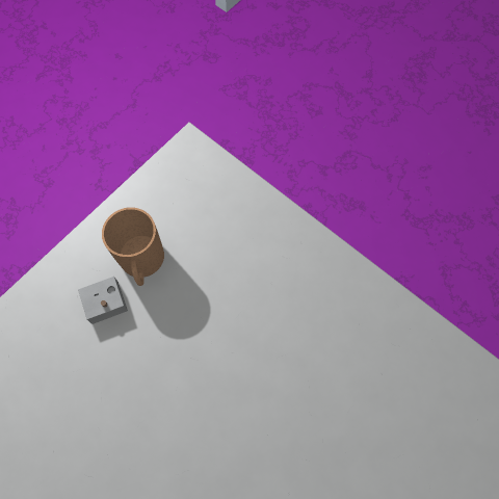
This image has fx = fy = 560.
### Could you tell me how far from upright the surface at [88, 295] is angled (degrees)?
89

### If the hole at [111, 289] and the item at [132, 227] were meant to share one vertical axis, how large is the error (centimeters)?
9.5

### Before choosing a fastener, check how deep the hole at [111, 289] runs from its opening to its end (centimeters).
0.8

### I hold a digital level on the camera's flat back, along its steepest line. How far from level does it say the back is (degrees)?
21

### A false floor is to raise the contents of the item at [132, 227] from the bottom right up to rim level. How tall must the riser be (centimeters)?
12.0

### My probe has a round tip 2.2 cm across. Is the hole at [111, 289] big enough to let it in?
No.

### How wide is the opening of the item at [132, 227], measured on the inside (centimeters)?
9.1

